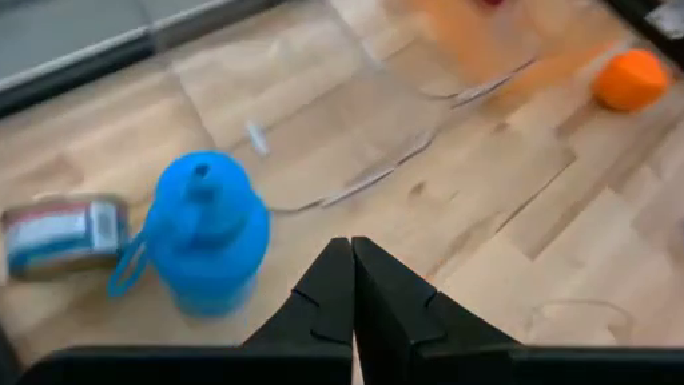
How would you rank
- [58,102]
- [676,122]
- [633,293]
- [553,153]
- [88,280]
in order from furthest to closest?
[676,122], [553,153], [633,293], [58,102], [88,280]

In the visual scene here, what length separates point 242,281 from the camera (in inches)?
9.86

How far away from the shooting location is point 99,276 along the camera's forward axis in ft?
1.125

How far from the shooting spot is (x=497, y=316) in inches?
16.37

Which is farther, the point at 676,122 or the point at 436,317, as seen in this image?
the point at 676,122

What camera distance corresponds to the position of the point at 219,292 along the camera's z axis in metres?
0.246

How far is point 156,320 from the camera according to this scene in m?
0.342

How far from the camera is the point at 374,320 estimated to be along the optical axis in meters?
0.080

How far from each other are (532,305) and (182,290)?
0.336m

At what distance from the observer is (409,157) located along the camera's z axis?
0.467 m

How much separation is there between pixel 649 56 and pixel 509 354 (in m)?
0.649

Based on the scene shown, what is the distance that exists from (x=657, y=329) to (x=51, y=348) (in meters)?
0.552

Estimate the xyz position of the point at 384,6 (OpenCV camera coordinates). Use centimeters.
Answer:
(5.3, -24.2, 55.7)

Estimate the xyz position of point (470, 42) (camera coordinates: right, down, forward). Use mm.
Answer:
(153, -180, 522)

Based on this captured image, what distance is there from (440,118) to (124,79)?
0.343 meters

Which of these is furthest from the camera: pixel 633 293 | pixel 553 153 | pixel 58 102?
pixel 553 153

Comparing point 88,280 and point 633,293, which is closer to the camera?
point 88,280

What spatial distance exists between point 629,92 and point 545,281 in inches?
10.72

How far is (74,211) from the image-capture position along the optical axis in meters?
0.282

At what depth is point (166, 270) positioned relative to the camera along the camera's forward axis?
0.229m

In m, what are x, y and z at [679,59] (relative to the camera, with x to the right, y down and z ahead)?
(0.485, -0.193, 0.648)

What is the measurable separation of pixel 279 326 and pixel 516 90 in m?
0.548

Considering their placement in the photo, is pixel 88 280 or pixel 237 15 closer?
pixel 88 280
